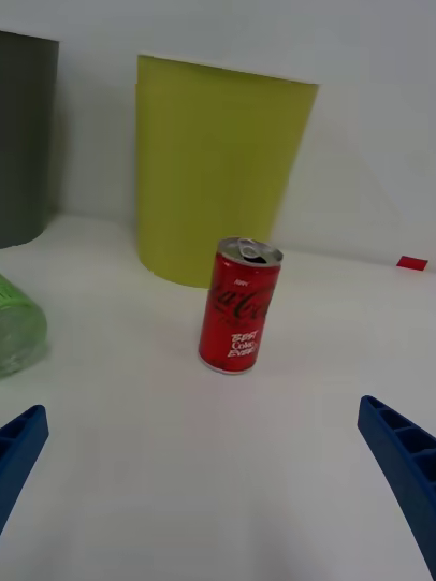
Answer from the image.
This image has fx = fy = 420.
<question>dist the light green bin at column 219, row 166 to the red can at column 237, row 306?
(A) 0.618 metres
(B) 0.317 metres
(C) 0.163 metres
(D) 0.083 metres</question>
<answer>(C)</answer>
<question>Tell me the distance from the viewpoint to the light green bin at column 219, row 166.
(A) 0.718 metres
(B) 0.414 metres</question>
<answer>(B)</answer>
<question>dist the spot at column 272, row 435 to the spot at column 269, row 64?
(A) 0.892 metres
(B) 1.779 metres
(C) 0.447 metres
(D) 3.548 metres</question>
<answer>(C)</answer>
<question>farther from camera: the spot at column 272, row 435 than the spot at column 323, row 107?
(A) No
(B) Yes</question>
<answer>(A)</answer>
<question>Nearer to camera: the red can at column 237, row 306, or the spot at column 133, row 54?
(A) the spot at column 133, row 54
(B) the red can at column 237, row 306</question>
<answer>(B)</answer>
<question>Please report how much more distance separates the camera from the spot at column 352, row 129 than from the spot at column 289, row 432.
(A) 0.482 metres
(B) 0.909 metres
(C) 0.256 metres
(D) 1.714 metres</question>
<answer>(C)</answer>
